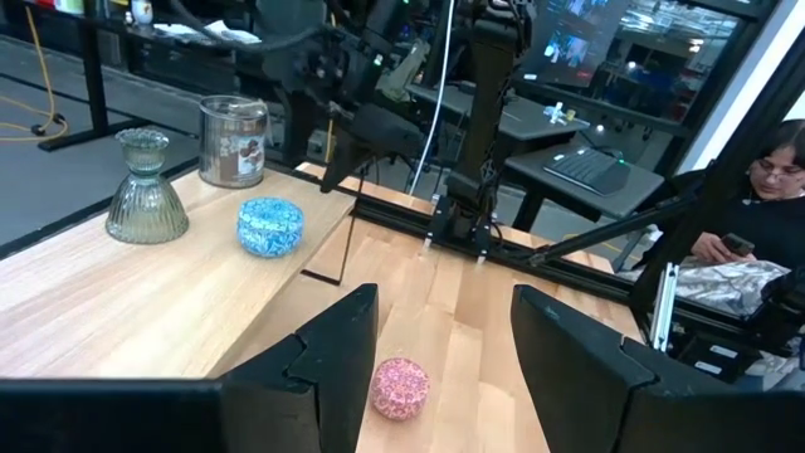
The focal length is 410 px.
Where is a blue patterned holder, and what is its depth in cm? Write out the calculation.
Location: (269, 215)
Edge pixels: (238, 227), (303, 227)
Size in the image = 303 - 238 = 65 px
True size ≈ 6.1 cm
Depth = focal length * true size / size in the image = 410 * 6.1 / 65 = 38.5 cm
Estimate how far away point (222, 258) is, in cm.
38.2
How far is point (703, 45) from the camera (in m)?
3.177
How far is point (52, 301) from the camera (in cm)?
29.3
